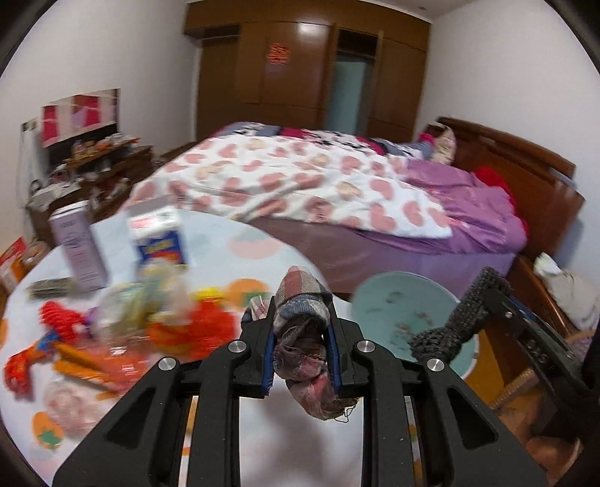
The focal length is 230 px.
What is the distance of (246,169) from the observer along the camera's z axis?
875mm

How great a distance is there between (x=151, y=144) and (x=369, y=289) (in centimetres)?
332.4

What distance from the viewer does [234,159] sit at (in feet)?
3.453

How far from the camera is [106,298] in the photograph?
0.180 meters

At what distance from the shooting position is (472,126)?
1397 millimetres

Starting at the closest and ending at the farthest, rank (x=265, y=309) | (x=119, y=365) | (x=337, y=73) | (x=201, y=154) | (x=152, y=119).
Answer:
1. (x=265, y=309)
2. (x=119, y=365)
3. (x=201, y=154)
4. (x=152, y=119)
5. (x=337, y=73)

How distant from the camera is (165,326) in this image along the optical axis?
0.607 ft

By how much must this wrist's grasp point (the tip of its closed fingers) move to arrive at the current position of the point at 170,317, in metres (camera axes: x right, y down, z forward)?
(-0.117, 0.030, 0.049)

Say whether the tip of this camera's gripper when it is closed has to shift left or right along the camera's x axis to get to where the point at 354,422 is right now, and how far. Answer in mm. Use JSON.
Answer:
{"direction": "right", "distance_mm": 52}

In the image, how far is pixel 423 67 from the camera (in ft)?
7.368

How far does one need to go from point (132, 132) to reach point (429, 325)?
3.154 metres

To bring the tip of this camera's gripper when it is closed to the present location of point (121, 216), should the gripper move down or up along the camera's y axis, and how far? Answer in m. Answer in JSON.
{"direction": "up", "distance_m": 0.101}

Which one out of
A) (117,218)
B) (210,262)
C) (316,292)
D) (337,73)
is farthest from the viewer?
(337,73)

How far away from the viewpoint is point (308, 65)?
241.9 cm

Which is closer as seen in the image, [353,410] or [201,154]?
[353,410]

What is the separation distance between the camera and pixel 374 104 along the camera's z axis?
2.674 m

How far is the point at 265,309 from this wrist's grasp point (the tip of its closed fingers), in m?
0.020

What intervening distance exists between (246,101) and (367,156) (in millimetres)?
2504

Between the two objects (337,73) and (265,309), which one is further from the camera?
(337,73)

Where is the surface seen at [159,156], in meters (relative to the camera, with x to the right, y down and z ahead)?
(-2.012, -1.281, 2.685)

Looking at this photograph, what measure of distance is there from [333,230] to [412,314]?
46.2 cm

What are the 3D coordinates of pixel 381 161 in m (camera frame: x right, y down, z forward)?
(0.464, -0.483, 1.201)

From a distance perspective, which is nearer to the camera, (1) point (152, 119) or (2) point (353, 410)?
(2) point (353, 410)

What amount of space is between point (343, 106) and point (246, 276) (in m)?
4.076

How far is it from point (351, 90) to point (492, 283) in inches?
164.58

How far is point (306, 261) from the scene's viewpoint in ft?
1.275

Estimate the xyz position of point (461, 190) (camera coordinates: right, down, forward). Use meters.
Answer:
(0.937, -0.326, 1.086)
